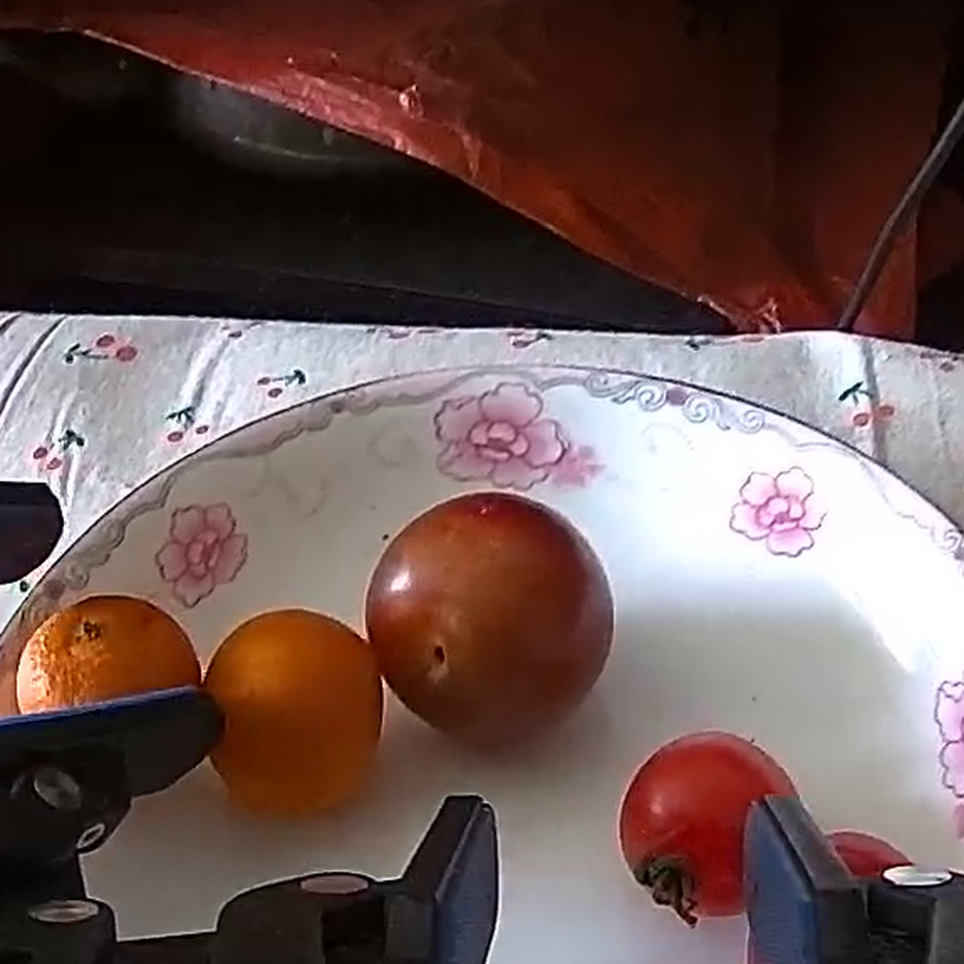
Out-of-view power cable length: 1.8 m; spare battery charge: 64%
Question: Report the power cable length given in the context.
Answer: 1.8 m

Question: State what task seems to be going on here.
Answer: Picking up fruit from a plate

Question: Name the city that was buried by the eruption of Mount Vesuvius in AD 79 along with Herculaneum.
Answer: The city was Pompeii.

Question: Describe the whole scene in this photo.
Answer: A white plate with pink flowers sits on a pale cloth printed with small cherries, holding two orange fruits, a larger reddish-brown round fruit and red tomato-like fruits. Black and blue gripper parts reach in from the left and bottom edges. Behind the table are a dark area and a reddish-brown sheet of material.

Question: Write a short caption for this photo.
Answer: Gripper over a floral plate of fruit

